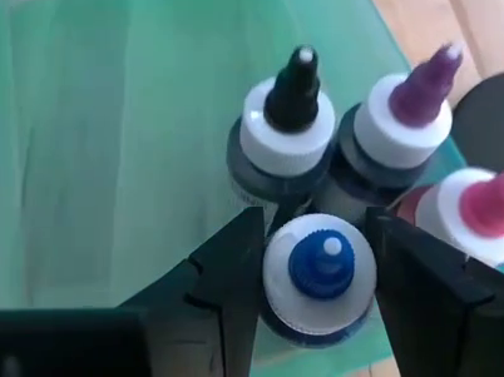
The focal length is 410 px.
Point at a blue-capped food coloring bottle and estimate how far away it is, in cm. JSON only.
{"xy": [319, 269], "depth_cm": 8.1}
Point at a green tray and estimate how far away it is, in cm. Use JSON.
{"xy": [60, 114], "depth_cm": 21.4}
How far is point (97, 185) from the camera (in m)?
0.199
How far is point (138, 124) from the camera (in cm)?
21.7
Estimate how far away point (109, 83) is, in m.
0.227
